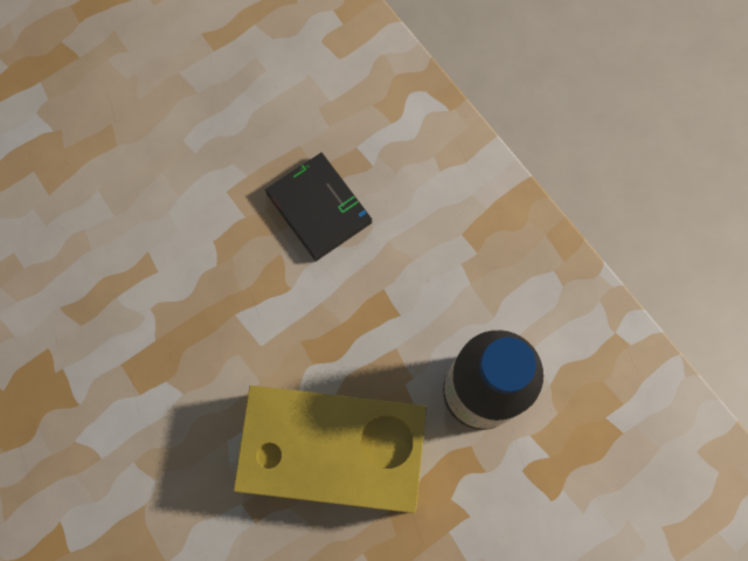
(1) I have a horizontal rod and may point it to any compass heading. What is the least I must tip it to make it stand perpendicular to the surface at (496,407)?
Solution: 28°
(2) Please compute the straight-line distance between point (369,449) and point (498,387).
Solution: 119 millimeters
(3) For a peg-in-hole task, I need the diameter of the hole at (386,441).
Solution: 34 millimeters
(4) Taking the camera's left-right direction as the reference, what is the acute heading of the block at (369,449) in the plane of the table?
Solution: 7°
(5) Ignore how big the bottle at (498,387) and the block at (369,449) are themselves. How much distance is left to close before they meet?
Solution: 17 millimeters
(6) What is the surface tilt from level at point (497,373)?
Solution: 0°
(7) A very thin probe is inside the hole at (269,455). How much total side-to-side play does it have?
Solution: 16 millimeters
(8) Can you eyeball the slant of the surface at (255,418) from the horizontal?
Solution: 0°
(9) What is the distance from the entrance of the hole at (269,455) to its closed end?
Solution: 8 millimeters
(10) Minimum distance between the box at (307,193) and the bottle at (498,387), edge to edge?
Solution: 117 millimeters
